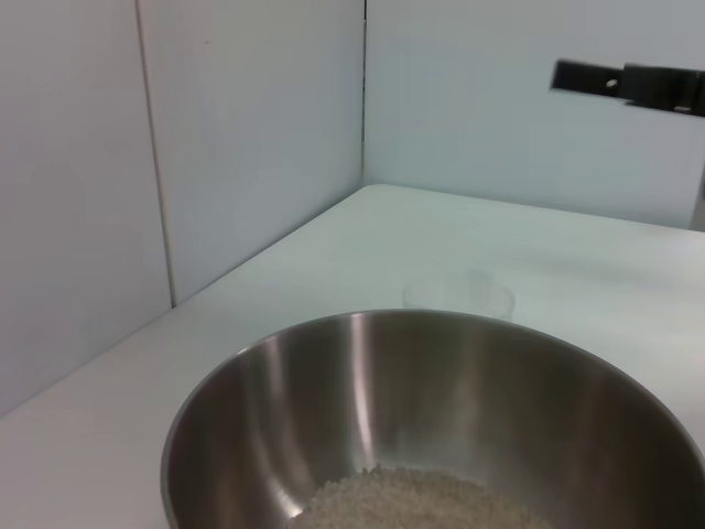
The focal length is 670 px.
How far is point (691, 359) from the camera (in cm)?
49.9
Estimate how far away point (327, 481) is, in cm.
37.6
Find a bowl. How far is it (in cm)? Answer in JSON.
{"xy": [364, 408], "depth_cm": 39.1}
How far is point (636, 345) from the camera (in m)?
0.517
